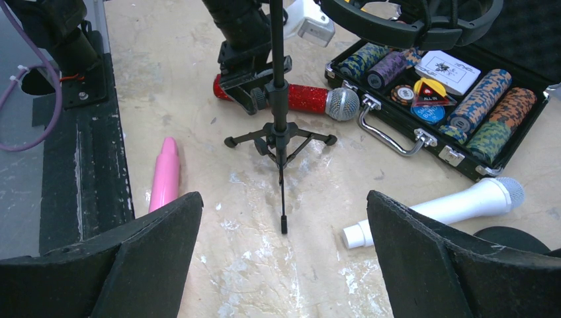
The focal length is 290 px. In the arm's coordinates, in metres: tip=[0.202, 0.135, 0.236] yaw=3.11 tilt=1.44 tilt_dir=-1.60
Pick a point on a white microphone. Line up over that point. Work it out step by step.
White microphone: at (495, 195)
Going straight down, the gripper lands at: (284, 298)
Offset right in the picture ≈ 0.259 m
Offset up in the picture ≈ 0.104 m
Picture right, in the arm's axes = (cos(yaw), sin(yaw)) = (cos(3.11), sin(3.11)) = (-1.000, 0.032)
Picture up, in the arm's axes = (-sin(yaw), cos(yaw)) = (-0.032, -1.000)
Move = offset right · picture right + offset up · picture up = 0.259 · (-1.000, 0.032) + 0.104 · (-0.032, -1.000) = (-0.262, -0.096) m
New position = tip + move = (0.202, 0.135) + (-0.262, -0.096) = (-0.060, 0.039) m
Distance to move = √((-0.262)² + (-0.096)²) = 0.279 m
Already lined up (within 0.02 m)? 0.279 ≥ 0.02, so no
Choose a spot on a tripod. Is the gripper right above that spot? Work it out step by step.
Tripod: at (279, 130)
Going straight down, the gripper lands at: (284, 298)
Offset right in the picture ≈ -0.005 m
Offset up in the picture ≈ 0.156 m
Picture right, in the arm's axes = (cos(yaw), sin(yaw)) = (cos(3.11), sin(3.11)) = (-1.000, 0.032)
Picture up, in the arm's axes = (-sin(yaw), cos(yaw)) = (-0.032, -1.000)
Move = offset right · picture right + offset up · picture up = -0.005 · (-1.000, 0.032) + 0.156 · (-0.032, -1.000) = (0.000, -0.156) m
New position = tip + move = (0.202, 0.135) + (0.000, -0.156) = (0.202, -0.021) m
Distance to move = √(0.000² + (-0.156)²) = 0.156 m
Lined up (within 0.02 m)? 0.156 ≥ 0.02, so no
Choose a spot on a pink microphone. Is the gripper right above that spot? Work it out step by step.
Pink microphone: at (164, 195)
Going straight down, the gripper lands at: (284, 298)
Offset right in the picture ≈ -0.151 m
Offset up in the picture ≈ 0.113 m
Picture right, in the arm's axes = (cos(yaw), sin(yaw)) = (cos(3.11), sin(3.11)) = (-1.000, 0.032)
Picture up, in the arm's axes = (-sin(yaw), cos(yaw)) = (-0.032, -1.000)
Move = offset right · picture right + offset up · picture up = -0.151 · (-1.000, 0.032) + 0.113 · (-0.032, -1.000) = (0.147, -0.118) m
New position = tip + move = (0.202, 0.135) + (0.147, -0.118) = (0.349, 0.017) m
Distance to move = √(0.147² + (-0.118)²) = 0.189 m
Lined up (within 0.02 m)? 0.189 ≥ 0.02, so no
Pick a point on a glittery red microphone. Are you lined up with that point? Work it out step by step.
Glittery red microphone: at (310, 99)
Going straight down, the gripper lands at: (284, 298)
Offset right in the picture ≈ 0.041 m
Offset up in the picture ≈ 0.269 m
Picture right, in the arm's axes = (cos(yaw), sin(yaw)) = (cos(3.11), sin(3.11)) = (-1.000, 0.032)
Picture up, in the arm's axes = (-sin(yaw), cos(yaw)) = (-0.032, -1.000)
Move = offset right · picture right + offset up · picture up = 0.041 · (-1.000, 0.032) + 0.269 · (-0.032, -1.000) = (-0.050, -0.268) m
New position = tip + move = (0.202, 0.135) + (-0.050, -0.268) = (0.152, -0.133) m
Distance to move = √((-0.050)² + (-0.268)²) = 0.273 m
Lined up (within 0.02 m)? 0.273 ≥ 0.02, so no
